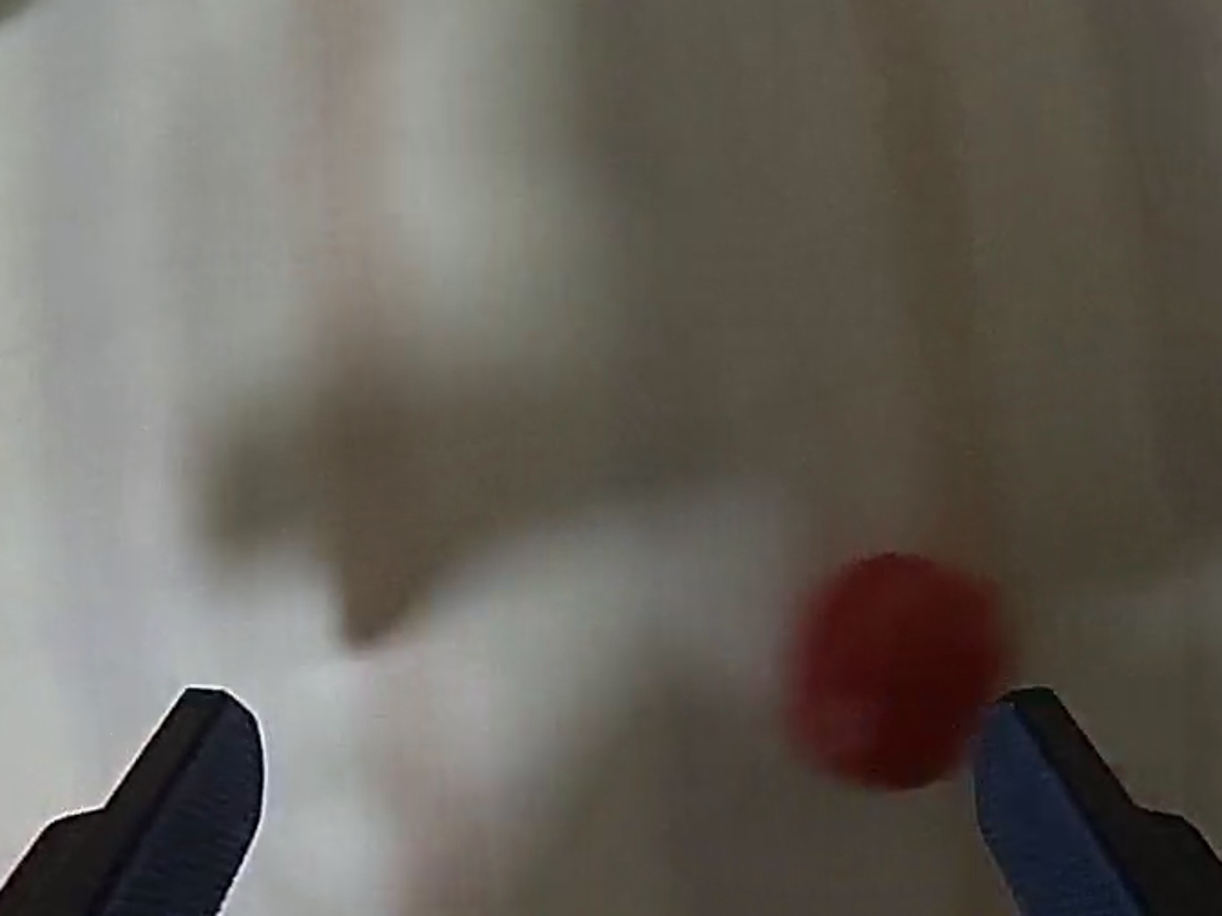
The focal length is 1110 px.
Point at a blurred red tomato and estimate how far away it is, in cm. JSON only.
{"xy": [891, 667], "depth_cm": 12.9}
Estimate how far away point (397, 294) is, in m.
0.149
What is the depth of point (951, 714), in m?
0.131
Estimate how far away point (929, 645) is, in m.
0.130
